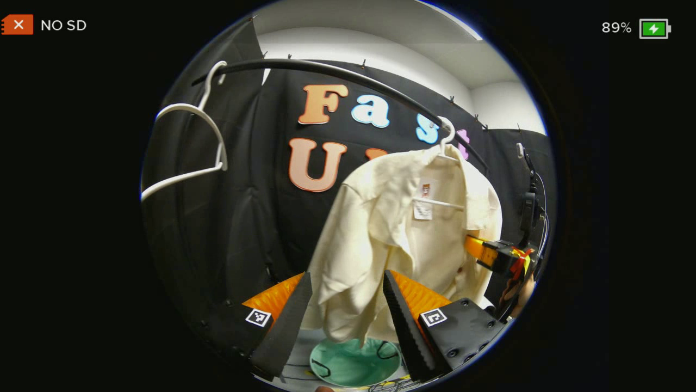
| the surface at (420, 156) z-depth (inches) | 10.5 |
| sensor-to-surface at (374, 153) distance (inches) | 34.0 |
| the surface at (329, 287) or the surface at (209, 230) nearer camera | surface at (329, 287) |
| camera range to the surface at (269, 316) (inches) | 2.5 |
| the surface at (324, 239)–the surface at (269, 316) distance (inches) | 10.1 |
